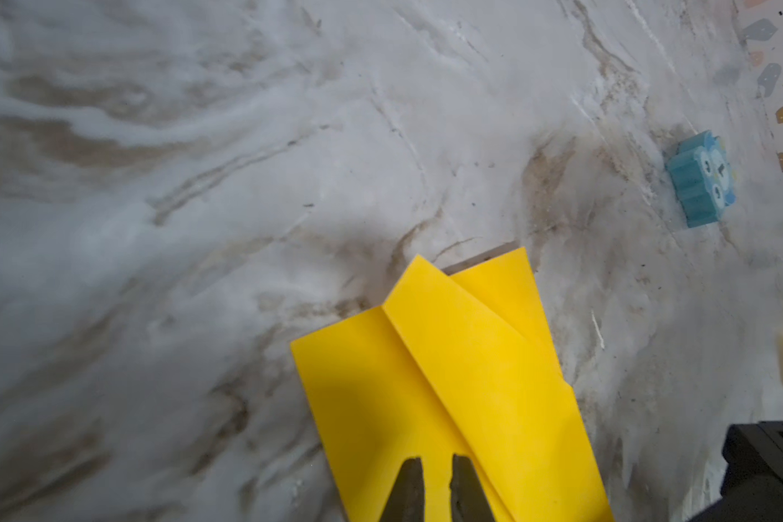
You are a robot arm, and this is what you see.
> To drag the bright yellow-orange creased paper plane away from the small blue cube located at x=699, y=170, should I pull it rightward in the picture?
No
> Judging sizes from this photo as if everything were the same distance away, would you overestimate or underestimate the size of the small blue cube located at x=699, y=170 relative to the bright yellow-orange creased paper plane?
Underestimate
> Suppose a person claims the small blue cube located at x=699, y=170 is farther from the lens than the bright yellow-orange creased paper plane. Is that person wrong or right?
Right
